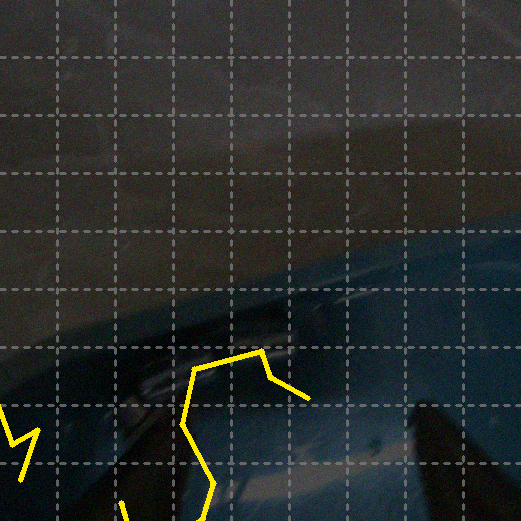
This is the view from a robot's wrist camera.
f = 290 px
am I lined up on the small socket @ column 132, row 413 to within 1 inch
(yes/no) No.
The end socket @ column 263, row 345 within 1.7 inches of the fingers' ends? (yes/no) Yes.
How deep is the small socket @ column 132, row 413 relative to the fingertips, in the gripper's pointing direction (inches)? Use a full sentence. Moving straight along its axis, the tool tip reaches the level of the small socket @ column 132, row 413 after 0.2 inches.
